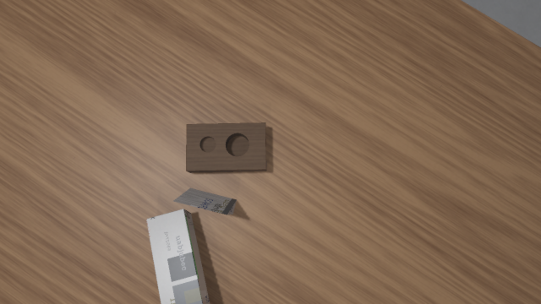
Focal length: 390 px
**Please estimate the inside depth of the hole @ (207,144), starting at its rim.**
Approx. 0.7 cm

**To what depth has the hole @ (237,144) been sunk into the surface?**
Approx. 1.7 cm

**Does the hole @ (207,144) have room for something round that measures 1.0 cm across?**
Yes

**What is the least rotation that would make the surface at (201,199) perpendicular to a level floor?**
Approx. 15 deg

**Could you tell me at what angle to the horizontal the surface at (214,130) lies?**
Approx. 0 deg

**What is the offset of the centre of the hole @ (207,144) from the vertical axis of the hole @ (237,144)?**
Approx. 3.2 cm

